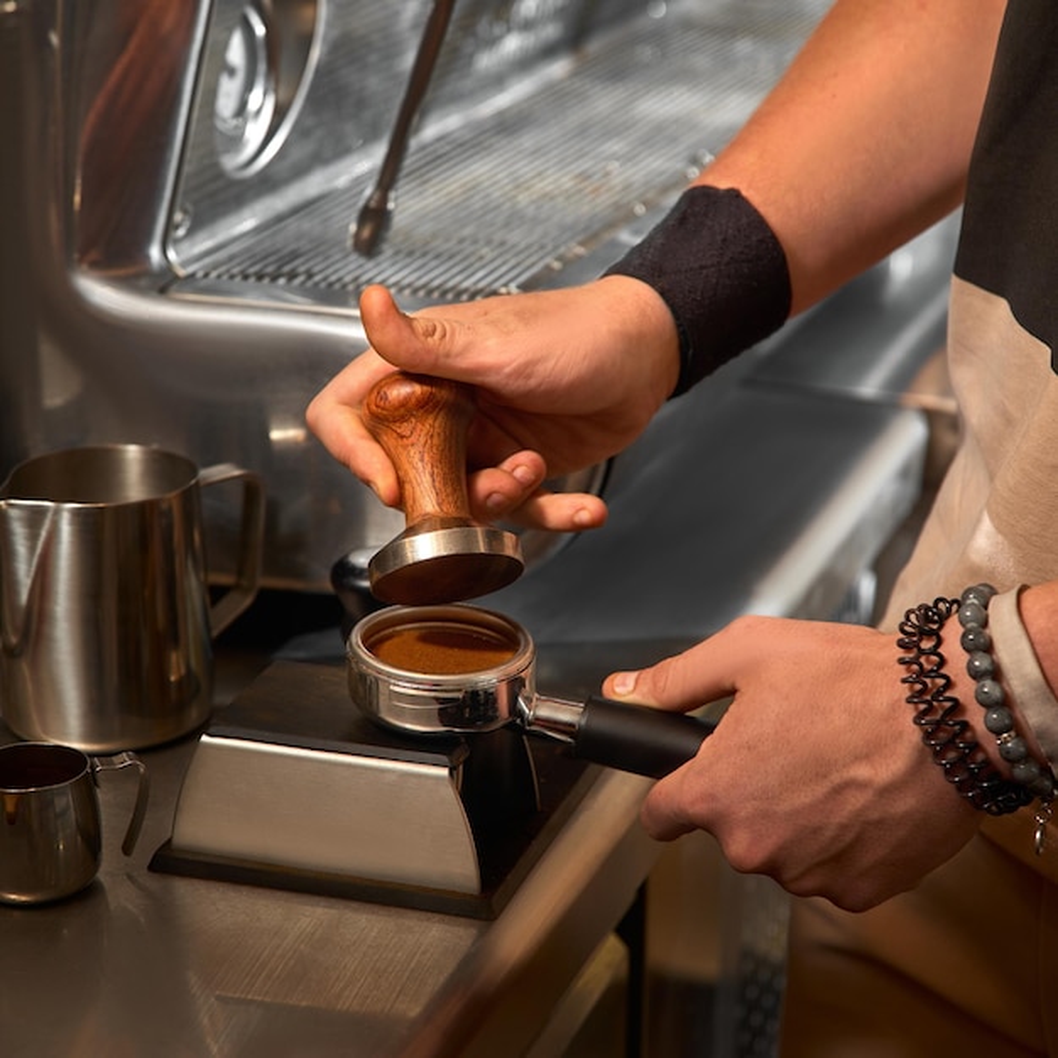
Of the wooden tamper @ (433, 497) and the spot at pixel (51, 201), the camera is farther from the spot at pixel (51, 201).
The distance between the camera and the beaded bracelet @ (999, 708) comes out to 36.3 inches.
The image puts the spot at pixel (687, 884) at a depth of 47.6 inches.
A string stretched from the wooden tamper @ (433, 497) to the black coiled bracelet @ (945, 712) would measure 8.4 inches.
